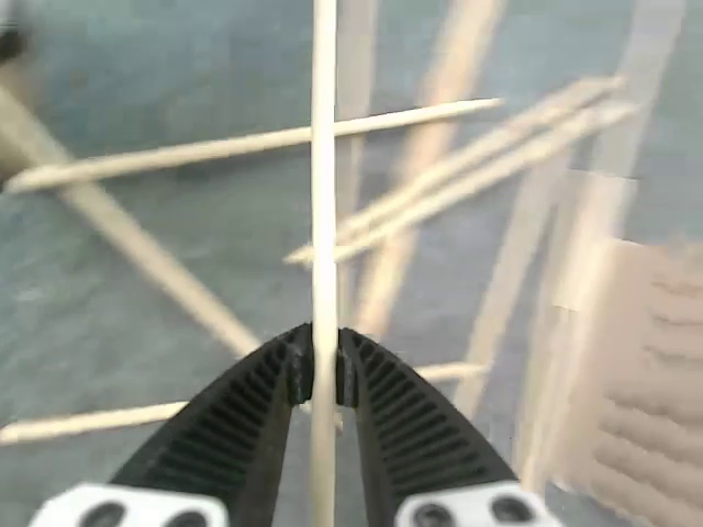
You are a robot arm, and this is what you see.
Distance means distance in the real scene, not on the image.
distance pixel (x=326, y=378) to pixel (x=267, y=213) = 113 millimeters.
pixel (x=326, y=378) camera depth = 131 millimeters.
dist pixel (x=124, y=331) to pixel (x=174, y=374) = 27 millimeters.
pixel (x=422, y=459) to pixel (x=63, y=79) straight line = 194 millimeters.
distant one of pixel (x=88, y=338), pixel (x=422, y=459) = Pixel (x=88, y=338).
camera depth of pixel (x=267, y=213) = 226 millimeters.
